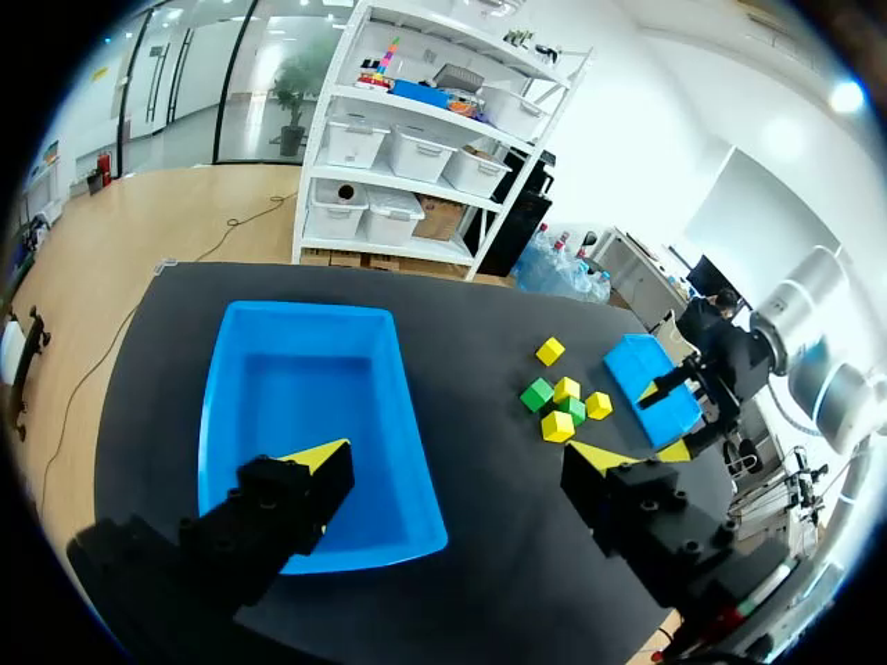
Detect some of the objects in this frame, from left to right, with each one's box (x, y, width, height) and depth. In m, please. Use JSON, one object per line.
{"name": "large blue plastic tray", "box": [198, 302, 250, 273], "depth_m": 0.261}
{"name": "white metal shelf", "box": [302, 227, 172, 39], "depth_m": 1.785}
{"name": "white plastic storage box", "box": [306, 179, 63, 61], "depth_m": 1.278}
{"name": "white metal shelf", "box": [310, 147, 192, 65], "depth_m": 1.197}
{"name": "white plastic storage box", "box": [327, 114, 64, 55], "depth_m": 1.055}
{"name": "white metal shelf", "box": [331, 85, 201, 67], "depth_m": 1.143}
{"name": "white plastic storage box", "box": [366, 187, 59, 58], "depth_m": 1.407}
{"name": "white plastic storage box", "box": [389, 125, 68, 58], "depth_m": 1.185}
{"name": "white plastic storage box", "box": [444, 148, 67, 50], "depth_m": 1.376}
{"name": "white plastic storage box", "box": [480, 87, 69, 54], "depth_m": 1.120}
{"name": "clear plastic water bottle", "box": [510, 223, 42, 53], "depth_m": 1.961}
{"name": "green cube", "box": [520, 378, 34, 35], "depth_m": 0.367}
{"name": "yellow cube", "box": [536, 337, 29, 29], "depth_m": 0.445}
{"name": "yellow cube", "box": [542, 411, 33, 32], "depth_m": 0.339}
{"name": "yellow cube", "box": [553, 377, 28, 26], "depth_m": 0.395}
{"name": "green cube", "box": [559, 398, 27, 29], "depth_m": 0.371}
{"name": "yellow cube", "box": [585, 392, 28, 28], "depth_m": 0.399}
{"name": "large blue plastic tray", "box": [604, 334, 97, 116], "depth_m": 0.474}

